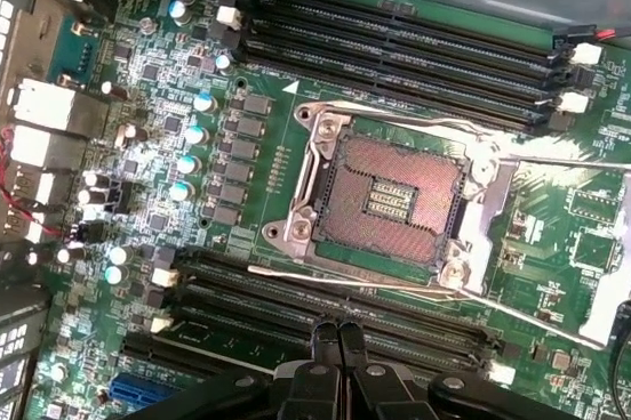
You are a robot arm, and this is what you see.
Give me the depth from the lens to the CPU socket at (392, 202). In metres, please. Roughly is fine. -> 0.20 metres
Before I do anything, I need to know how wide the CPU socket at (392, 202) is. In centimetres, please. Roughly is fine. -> 6 centimetres
